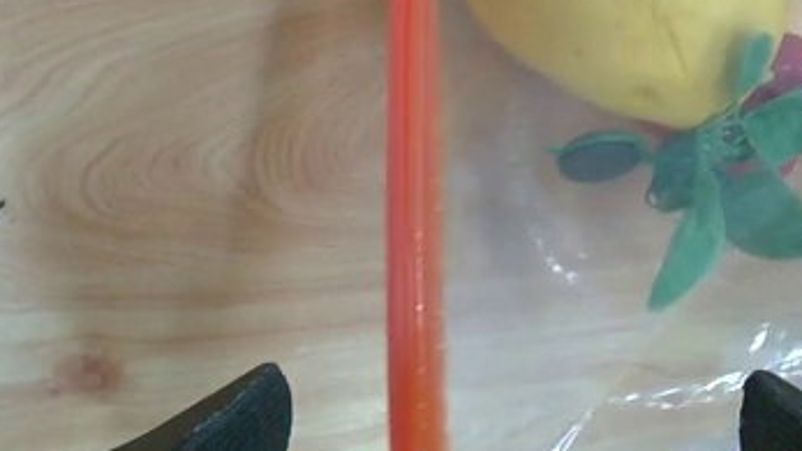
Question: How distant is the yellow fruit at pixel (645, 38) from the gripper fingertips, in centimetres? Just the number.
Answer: 9.6

